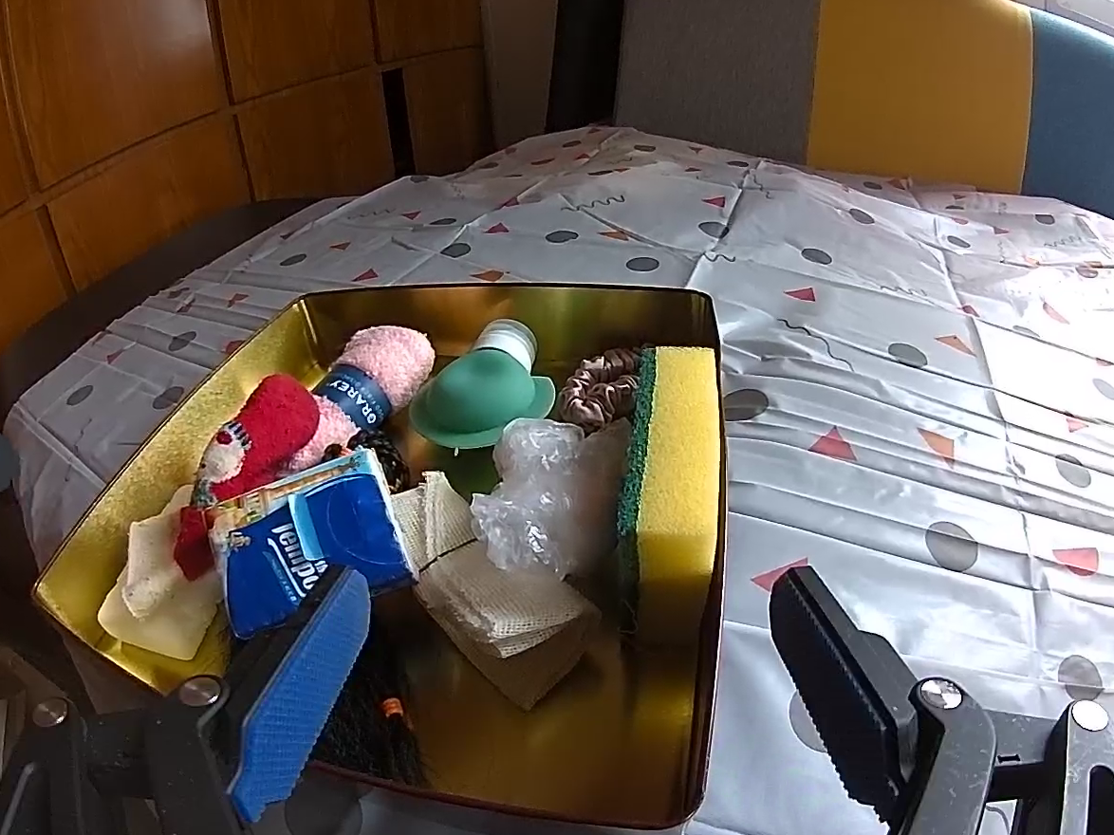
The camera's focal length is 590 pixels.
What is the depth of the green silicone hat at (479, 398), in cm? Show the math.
Real size ≈ 6.3 cm
Opposite edges: (418, 432), (528, 371)
Size in the image = sqrt((528 - 418)^2 + (432 - 371)^2) = 126 px
Depth = focal length * real size / size in the image = 590 * 6.3 / 126 = 29.5 cm
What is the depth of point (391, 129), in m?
1.15
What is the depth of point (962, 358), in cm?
35.5
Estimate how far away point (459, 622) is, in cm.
18.3
